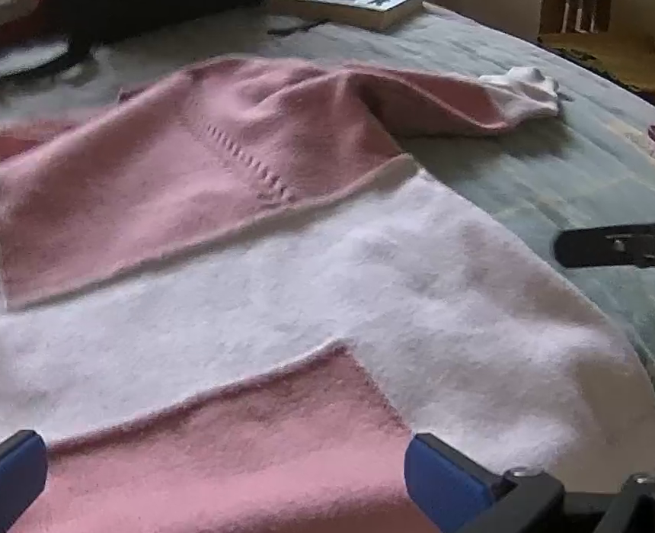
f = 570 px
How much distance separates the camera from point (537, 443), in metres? 0.232 m
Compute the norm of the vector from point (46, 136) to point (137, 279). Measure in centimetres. 16.9 cm
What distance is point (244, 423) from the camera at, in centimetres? 22.4 cm
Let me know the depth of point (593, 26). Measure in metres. 1.406 m
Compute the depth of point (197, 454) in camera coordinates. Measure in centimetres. 21.0 cm
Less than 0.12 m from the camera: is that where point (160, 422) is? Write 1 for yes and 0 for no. 0
